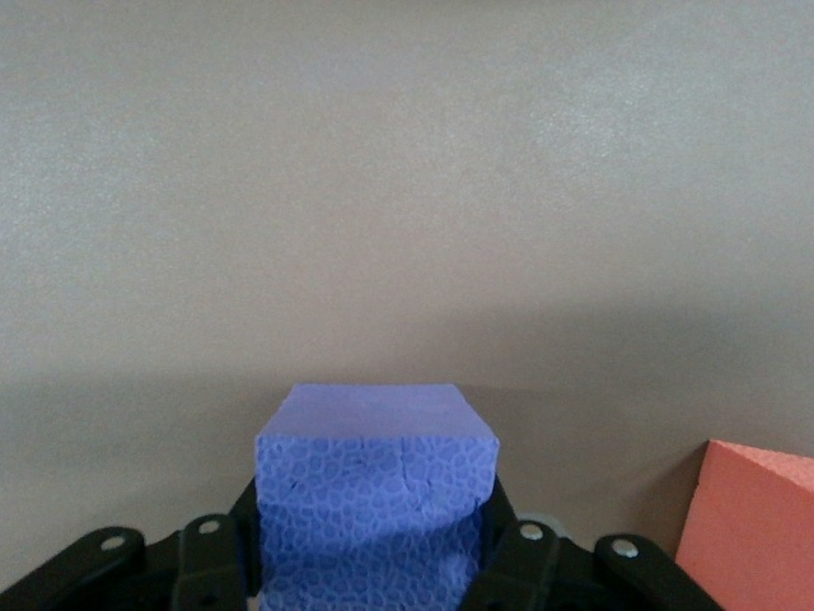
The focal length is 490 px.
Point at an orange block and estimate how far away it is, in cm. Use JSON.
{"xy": [747, 540], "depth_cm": 17.1}
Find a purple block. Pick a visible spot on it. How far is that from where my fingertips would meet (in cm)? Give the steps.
Where the fingertips would meet: pixel (380, 497), depth ≈ 16.4 cm
Purple block: pixel (377, 474), depth ≈ 11.9 cm
Ahead = object depth − fingertip depth = 11.9 − 16.4 = -4.5 cm
Right of the fingertips ≈ 0.2 cm
Down from the fingertips ≈ -2.3 cm
Straight-line distance = √(ahead² + right² + down²) = √((-4.5)² + 0.2² + (-2.3)²) = 5.1 cm
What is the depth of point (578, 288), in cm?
18.3
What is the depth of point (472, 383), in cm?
18.2
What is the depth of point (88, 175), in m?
0.160
